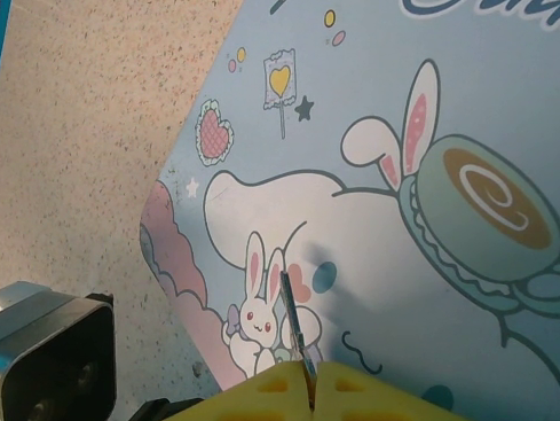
Seen from the camera, the surface at <7, 340> lies at a depth of 4 in.
The surface at <497, 142> lies at roughly 3 in from the camera.
The estimated distance from the surface at <497, 142> to the surface at <12, 209> is 19 in.
Compared with the surface at <512, 48>, the surface at <111, 72> is farther from the lens by 11 in.
In camera coordinates, the surface at <12, 209> has a depth of 18 in.
